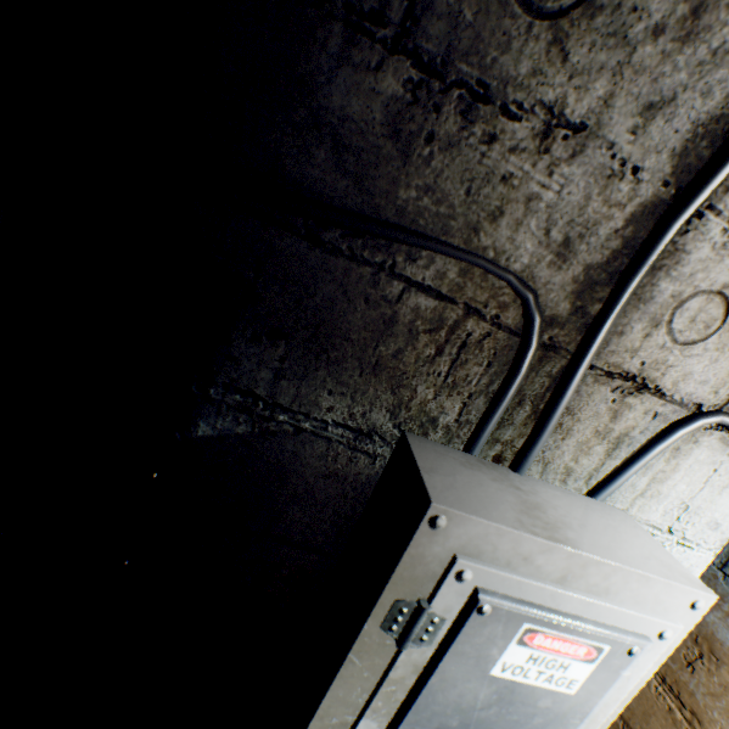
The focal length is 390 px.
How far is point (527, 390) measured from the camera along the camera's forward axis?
2.81 ft

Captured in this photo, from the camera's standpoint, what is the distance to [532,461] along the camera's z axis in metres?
0.85

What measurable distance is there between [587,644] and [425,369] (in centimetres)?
56

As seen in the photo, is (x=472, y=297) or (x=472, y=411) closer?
(x=472, y=297)

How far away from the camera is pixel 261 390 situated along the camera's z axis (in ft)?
2.66

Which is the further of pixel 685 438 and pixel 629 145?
pixel 685 438

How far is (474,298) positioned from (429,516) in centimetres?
42

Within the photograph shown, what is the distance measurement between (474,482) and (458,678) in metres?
0.33

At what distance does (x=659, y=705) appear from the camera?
1.96 m

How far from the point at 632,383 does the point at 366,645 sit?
2.48 ft

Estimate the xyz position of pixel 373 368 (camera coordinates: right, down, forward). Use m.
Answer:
(0.02, 0.01, 0.81)

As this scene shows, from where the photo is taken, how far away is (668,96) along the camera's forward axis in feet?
1.91

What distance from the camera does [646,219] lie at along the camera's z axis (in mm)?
689

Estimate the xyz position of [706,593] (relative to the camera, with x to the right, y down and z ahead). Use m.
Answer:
(0.61, 0.41, 0.69)

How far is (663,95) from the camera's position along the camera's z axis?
0.58m

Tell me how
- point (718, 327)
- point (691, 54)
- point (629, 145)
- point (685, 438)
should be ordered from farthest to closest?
point (685, 438), point (718, 327), point (629, 145), point (691, 54)

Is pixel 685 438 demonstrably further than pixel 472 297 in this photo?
Yes

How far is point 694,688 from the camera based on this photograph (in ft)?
6.08

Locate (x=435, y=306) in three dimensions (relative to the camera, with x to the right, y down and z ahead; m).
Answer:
(0.14, -0.12, 0.77)

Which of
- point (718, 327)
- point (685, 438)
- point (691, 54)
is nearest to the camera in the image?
point (691, 54)

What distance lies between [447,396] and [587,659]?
20.6 inches

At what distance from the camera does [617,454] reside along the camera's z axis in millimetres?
930

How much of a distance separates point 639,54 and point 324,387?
727 millimetres
